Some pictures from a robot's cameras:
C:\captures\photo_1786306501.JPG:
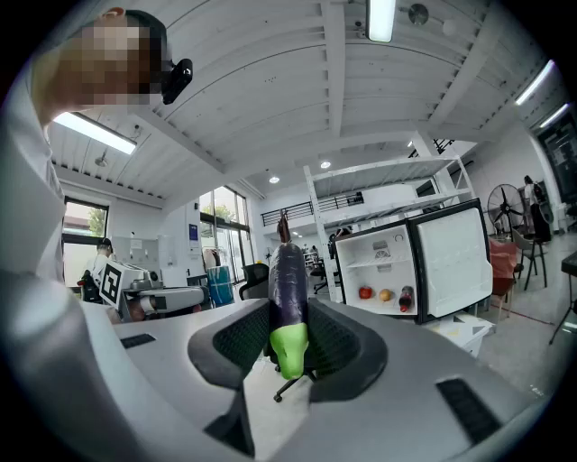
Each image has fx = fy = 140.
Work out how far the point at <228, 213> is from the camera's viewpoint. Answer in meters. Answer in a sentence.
I'd estimate 5.33 m.
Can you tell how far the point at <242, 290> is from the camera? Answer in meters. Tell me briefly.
Roughly 0.93 m from the viewpoint.
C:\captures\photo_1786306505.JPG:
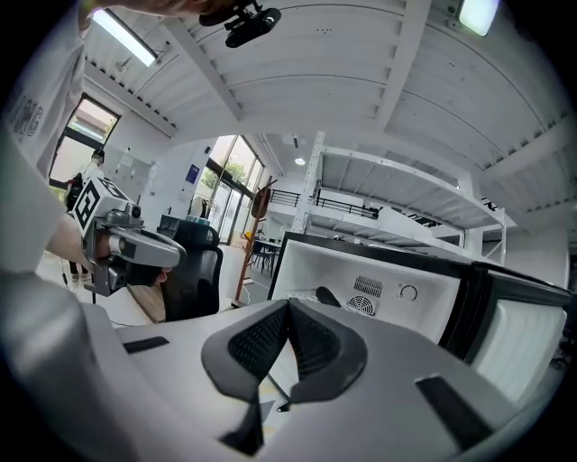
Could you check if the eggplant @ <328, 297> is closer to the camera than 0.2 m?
nope
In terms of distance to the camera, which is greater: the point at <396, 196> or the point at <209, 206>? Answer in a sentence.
My answer is the point at <209, 206>.
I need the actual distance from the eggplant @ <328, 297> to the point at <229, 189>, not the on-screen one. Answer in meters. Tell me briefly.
Close to 5.31 m.
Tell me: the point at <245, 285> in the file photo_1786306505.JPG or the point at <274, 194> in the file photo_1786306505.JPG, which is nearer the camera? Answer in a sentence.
The closer one is the point at <245, 285> in the file photo_1786306505.JPG.
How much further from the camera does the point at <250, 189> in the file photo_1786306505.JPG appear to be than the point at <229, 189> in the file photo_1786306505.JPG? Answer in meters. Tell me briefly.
Around 1.17 m, I think.
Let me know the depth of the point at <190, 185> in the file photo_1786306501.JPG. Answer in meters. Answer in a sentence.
It's roughly 2.26 m from the lens.
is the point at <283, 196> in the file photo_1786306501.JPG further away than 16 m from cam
nope
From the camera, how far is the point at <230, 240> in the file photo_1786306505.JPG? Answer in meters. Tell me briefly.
Approximately 5.32 m.
